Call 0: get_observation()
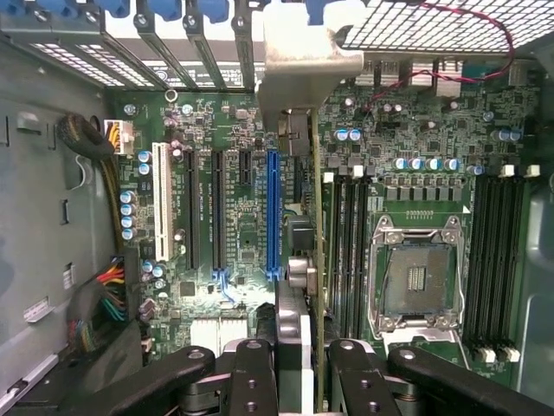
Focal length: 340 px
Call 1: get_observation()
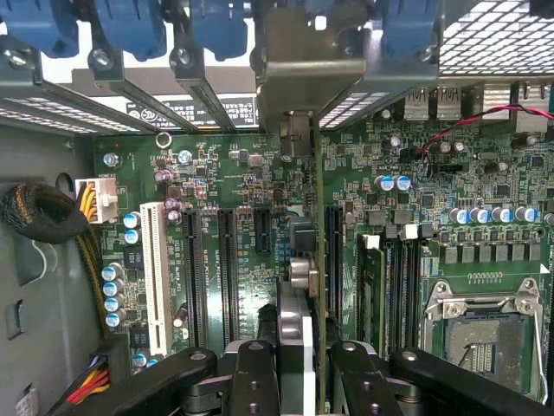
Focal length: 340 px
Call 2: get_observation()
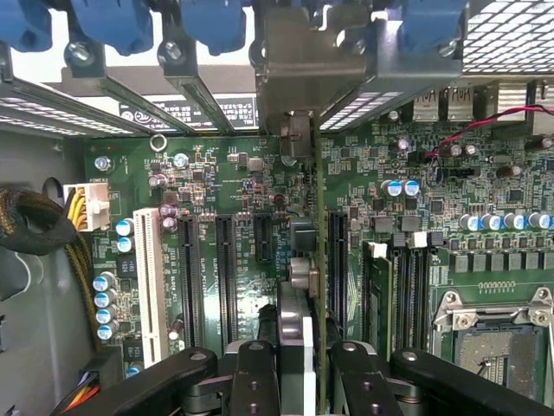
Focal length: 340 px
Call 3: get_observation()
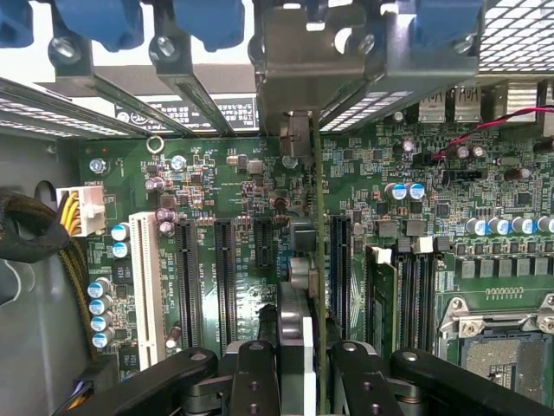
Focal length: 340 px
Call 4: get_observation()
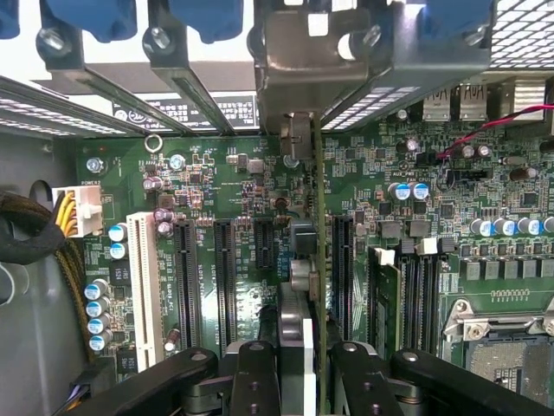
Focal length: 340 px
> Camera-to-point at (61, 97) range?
9.2 cm
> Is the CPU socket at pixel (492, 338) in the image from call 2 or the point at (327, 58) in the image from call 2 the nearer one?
the point at (327, 58) in the image from call 2
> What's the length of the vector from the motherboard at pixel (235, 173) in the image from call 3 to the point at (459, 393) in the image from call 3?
13.4 cm
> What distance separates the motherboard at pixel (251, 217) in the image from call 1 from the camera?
19.9 cm
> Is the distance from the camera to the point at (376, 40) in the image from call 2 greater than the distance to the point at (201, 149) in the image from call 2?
nope
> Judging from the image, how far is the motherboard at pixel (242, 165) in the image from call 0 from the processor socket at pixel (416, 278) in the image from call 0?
16.4 cm
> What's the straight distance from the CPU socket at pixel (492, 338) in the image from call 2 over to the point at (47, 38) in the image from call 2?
24.4 cm
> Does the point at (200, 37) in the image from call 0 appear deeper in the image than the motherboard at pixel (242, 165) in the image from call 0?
nope
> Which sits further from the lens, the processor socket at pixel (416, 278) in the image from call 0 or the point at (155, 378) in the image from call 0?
the processor socket at pixel (416, 278) in the image from call 0
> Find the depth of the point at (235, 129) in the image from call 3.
17.7 cm
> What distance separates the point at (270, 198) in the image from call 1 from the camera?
19.8 cm
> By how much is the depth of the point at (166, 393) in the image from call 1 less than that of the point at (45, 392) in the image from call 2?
7.2 cm
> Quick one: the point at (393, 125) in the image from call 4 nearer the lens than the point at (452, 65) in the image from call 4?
nope
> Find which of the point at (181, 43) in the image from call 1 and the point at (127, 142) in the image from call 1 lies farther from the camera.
the point at (127, 142) in the image from call 1
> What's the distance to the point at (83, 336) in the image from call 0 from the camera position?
19.7 cm
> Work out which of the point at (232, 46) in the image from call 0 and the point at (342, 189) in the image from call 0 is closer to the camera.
the point at (232, 46) in the image from call 0
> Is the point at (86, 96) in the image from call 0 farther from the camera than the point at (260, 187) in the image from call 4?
yep
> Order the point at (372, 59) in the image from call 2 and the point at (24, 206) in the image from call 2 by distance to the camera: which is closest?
the point at (372, 59) in the image from call 2
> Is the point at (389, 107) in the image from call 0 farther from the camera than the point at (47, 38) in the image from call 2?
yep
